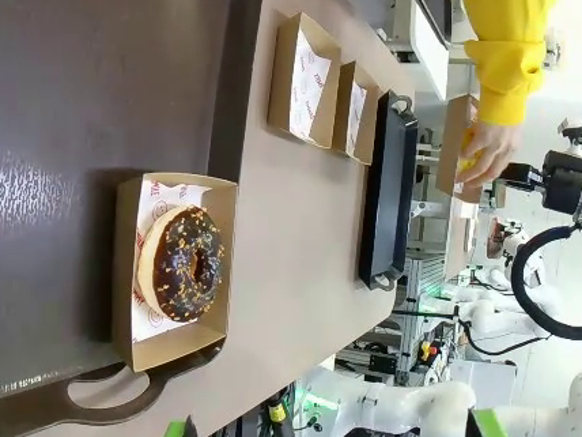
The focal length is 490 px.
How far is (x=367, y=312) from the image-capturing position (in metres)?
1.00

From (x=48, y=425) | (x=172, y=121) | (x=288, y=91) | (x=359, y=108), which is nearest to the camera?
(x=48, y=425)

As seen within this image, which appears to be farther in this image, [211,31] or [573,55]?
[573,55]

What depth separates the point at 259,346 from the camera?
58.4 cm

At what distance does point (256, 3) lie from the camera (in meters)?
0.46

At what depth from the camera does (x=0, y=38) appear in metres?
0.25

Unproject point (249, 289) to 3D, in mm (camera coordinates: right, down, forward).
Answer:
(-48, 80, 555)

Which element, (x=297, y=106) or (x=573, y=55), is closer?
(x=297, y=106)

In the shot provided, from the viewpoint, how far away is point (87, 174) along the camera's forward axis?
0.33m

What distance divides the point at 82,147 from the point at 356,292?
2.246 feet

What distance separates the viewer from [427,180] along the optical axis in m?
4.44

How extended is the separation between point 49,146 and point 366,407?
37.42 inches

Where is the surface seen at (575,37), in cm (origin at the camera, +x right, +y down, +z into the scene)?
(283.0, -192.6, 419.5)

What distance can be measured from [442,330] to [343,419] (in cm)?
201.6

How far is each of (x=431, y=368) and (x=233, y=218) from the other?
2.56 metres

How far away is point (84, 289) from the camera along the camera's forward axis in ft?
1.09

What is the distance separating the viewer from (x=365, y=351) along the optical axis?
2.64m

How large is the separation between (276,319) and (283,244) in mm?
96

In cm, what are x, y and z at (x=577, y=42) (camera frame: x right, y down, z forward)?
(283.4, -186.3, 418.6)

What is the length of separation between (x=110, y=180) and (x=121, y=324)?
0.345 feet

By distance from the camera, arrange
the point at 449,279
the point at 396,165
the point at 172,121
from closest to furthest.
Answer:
the point at 172,121
the point at 396,165
the point at 449,279

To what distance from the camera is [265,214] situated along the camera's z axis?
574 mm

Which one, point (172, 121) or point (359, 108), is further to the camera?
point (359, 108)
